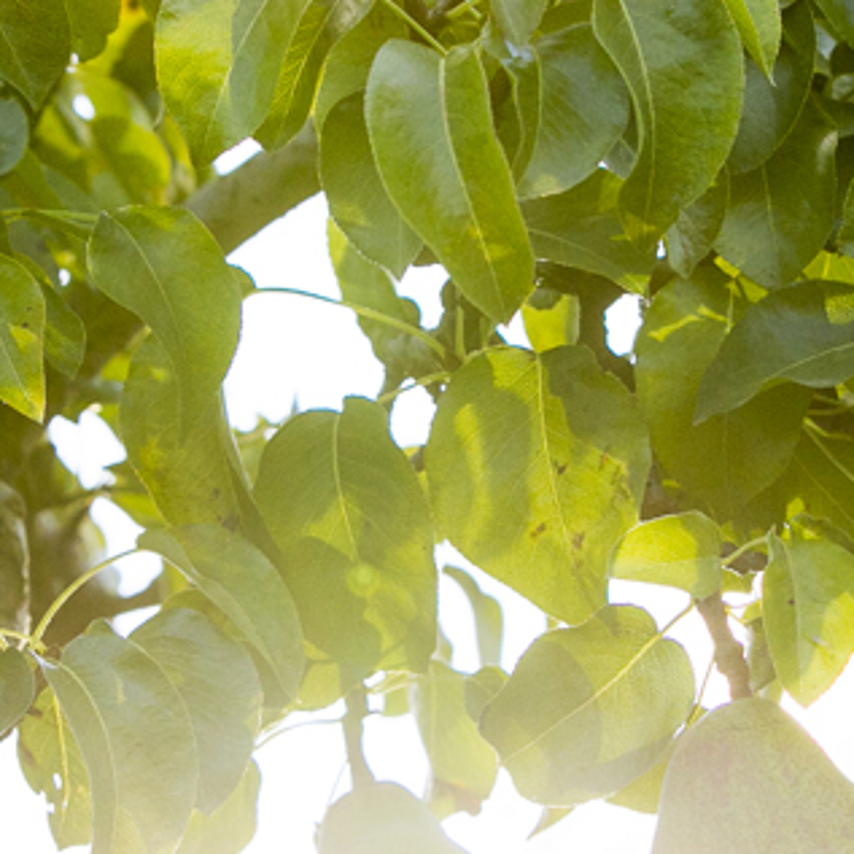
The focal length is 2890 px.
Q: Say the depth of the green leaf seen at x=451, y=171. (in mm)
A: 608
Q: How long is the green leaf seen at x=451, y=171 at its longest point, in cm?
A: 6.3
